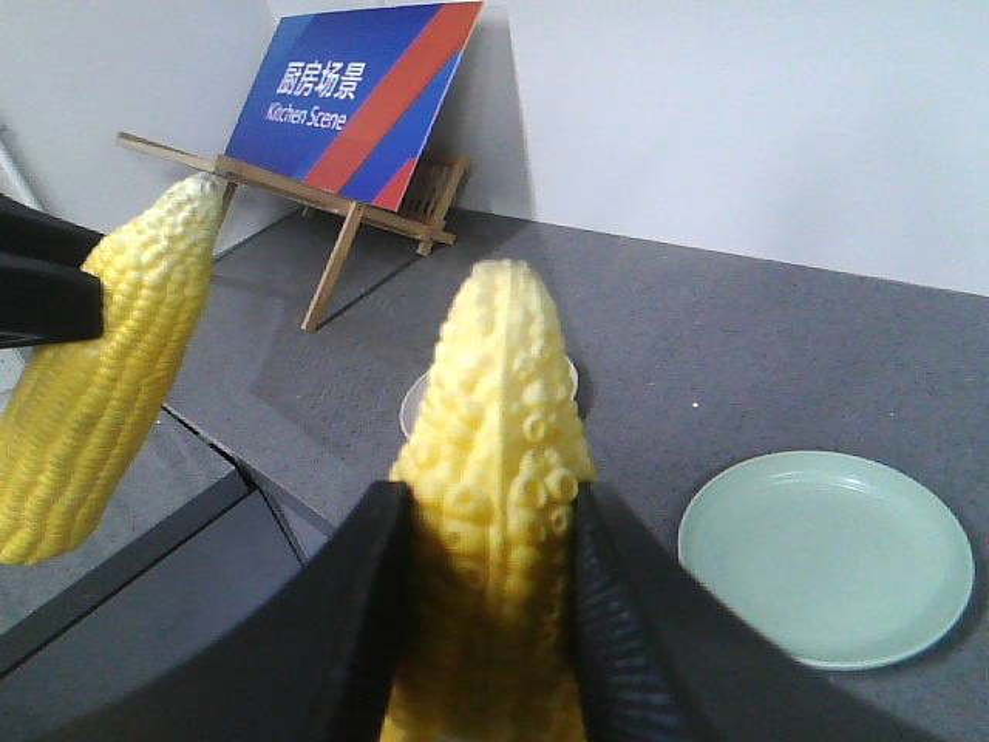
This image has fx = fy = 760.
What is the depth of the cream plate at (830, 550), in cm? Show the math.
Actual size ≈ 20.0 cm
Endpoints: (723, 473), (943, 633)
Apparent size = √((943 - 723)² + (633 - 473)²) = 272 px
Depth = focal length · actual size / apparent size = 760 · 20.0 / 272 = 55.9 cm
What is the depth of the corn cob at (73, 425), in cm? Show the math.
Actual size ≈ 16.4 cm
Endpoints: (6, 561), (199, 175)
Apparent size = √((199 - 6)² + (561 - 175)²) = 432 px
Depth = focal length · actual size / apparent size = 760 · 16.4 / 432 = 28.9 cm
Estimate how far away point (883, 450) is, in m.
0.667
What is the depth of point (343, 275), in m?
1.243
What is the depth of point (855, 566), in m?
0.573
